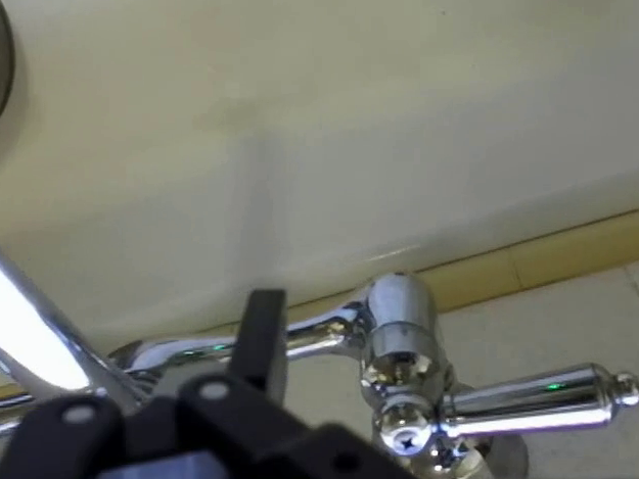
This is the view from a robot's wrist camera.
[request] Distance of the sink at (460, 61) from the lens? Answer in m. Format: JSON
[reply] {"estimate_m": 0.541}
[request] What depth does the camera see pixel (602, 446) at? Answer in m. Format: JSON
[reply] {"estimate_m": 0.319}
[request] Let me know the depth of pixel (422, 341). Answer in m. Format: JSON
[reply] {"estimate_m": 0.264}
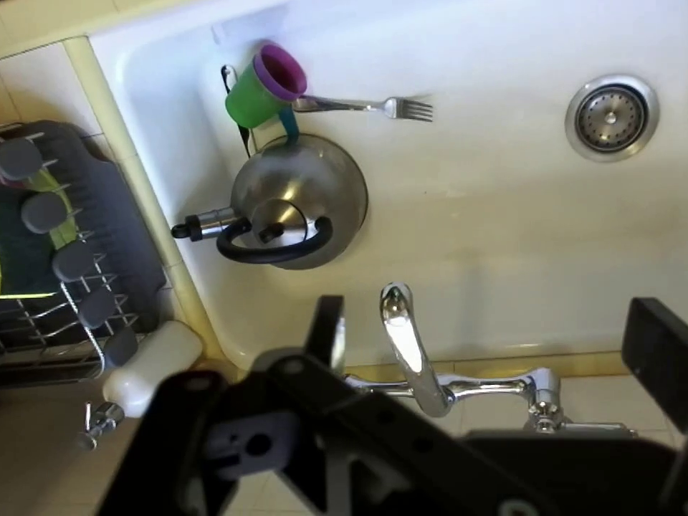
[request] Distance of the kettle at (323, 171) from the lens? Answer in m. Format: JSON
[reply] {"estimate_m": 0.731}
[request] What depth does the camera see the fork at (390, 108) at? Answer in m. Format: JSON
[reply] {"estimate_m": 0.721}
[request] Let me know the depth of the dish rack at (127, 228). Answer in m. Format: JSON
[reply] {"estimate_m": 0.696}
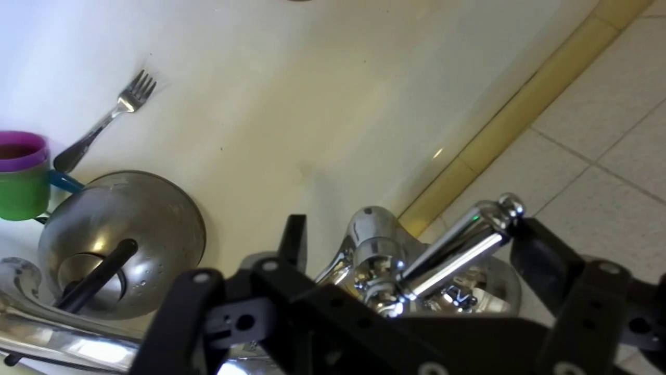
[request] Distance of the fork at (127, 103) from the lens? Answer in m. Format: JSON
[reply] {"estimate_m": 0.491}
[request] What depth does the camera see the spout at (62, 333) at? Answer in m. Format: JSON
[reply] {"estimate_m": 0.169}
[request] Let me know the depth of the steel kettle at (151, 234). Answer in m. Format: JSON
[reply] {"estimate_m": 0.474}
